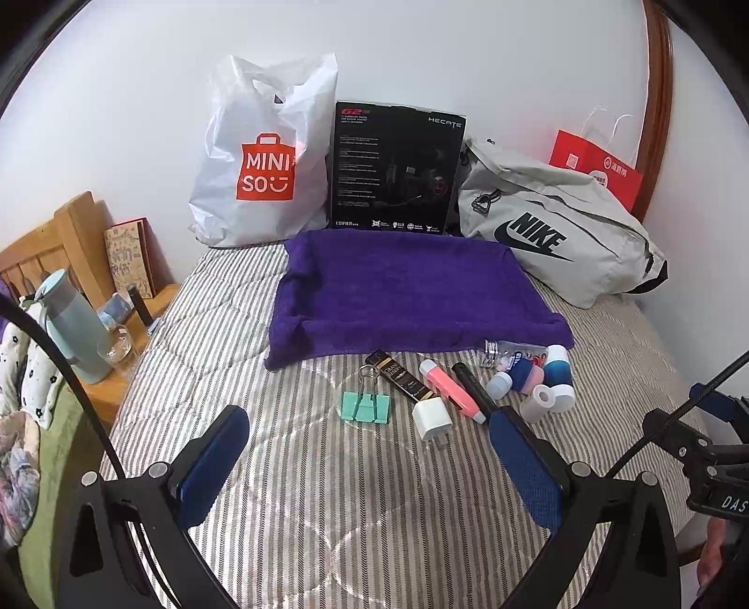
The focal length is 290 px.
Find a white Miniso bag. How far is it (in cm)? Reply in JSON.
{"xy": [262, 183], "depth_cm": 35.8}
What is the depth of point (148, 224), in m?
0.53
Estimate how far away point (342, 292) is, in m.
0.37
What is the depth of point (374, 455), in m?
0.23
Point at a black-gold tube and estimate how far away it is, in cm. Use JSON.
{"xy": [397, 374], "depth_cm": 28.1}
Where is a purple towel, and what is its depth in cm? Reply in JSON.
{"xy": [403, 295], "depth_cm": 37.6}
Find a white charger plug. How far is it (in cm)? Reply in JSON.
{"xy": [432, 418], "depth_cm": 23.1}
